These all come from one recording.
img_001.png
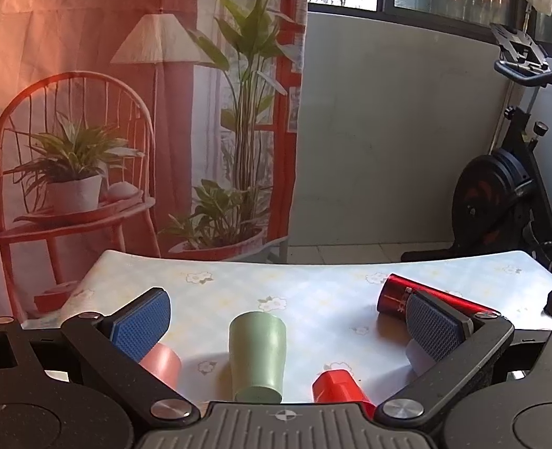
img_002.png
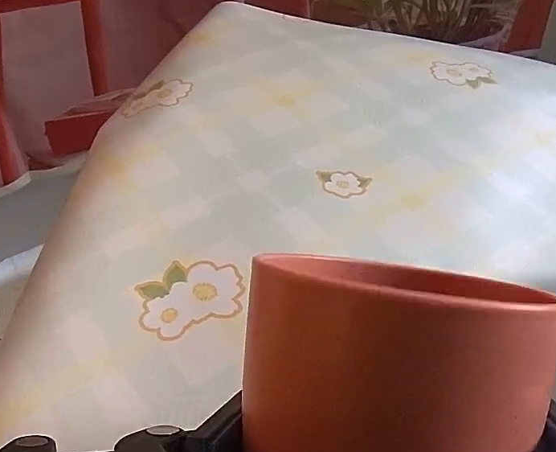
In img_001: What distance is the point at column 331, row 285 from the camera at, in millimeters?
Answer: 634 mm
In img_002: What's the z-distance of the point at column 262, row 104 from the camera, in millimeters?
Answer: 339 mm
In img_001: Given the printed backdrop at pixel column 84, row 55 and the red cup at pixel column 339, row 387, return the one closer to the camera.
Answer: the red cup
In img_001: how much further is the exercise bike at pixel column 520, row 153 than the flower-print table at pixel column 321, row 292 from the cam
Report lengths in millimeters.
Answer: 545 mm
